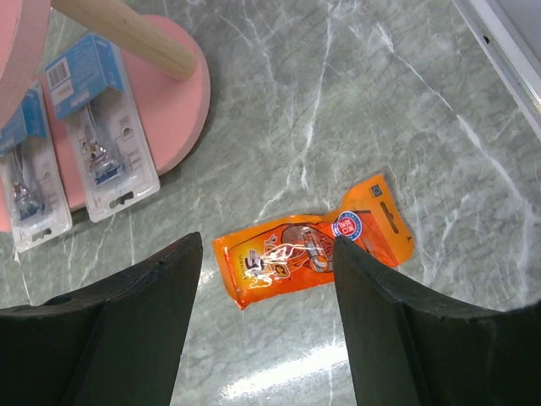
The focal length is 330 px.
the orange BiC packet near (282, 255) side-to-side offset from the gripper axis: right by 1.0 centimeters
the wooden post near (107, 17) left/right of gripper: left
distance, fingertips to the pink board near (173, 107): 24.3 centimeters
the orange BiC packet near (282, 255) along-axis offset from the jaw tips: 7.3 centimeters
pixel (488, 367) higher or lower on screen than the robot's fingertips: lower
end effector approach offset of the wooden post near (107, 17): 17.1 centimeters
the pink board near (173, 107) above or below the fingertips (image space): above
